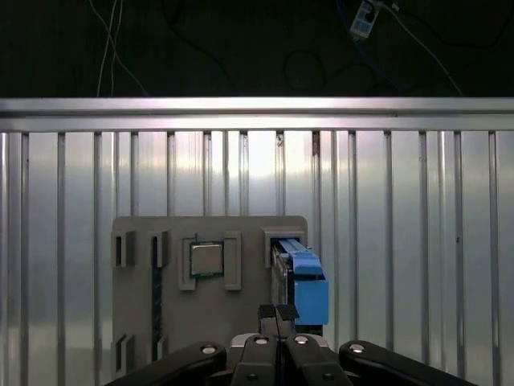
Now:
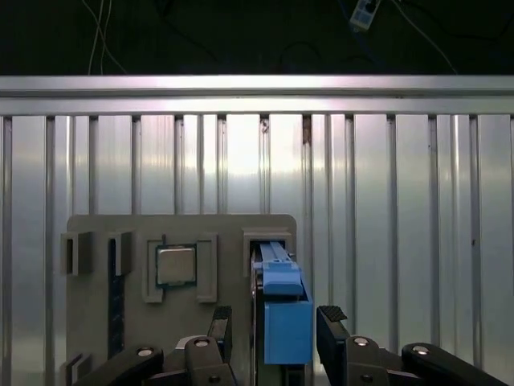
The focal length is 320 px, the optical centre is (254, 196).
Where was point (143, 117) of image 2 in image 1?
[177, 132]
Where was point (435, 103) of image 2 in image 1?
[425, 121]
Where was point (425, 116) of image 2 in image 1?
[416, 132]
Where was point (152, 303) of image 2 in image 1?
[185, 291]
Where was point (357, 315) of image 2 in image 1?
[359, 302]
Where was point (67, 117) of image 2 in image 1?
[112, 133]
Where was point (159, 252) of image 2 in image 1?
[192, 247]
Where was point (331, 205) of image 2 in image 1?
[336, 208]
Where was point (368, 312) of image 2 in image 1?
[367, 299]
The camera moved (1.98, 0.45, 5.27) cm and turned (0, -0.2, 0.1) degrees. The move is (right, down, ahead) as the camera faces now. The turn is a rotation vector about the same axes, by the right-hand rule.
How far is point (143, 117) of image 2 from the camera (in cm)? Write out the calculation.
Match in image 1: (177, 132)
Lens distortion: small
With the camera's turn undone = (177, 132) rotated by (0, 0.2, -0.1) degrees = (178, 132)
Shift in x = 178 - 143 = 35 px
Pixels from centre = 178 - 254 = -76 px
Depth = (focal length · move right - pixels from centre · move ahead) / shift = (320 · 1.98 - (-76) · 5.27) / 35 = (633.6 - (-400.52)) / 35 = 1034.12 / 35 = 29.5 cm
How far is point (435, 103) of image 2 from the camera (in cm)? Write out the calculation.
Match in image 1: (425, 121)
Lens distortion: small
With the camera's turn undone = (425, 121) rotated by (0, 0.2, -0.1) degrees = (426, 121)
Shift in y = 121 - 103 = 18 px
Pixels from centre = 121 - 196 = -75 px
Depth = (focal length · move down - pixels from centre · move ahead) / shift = (320 · 0.45 - (-75) · 5.27) / 18 = (144 - (-395.25)) / 18 = 539.25 / 18 = 30.0 cm
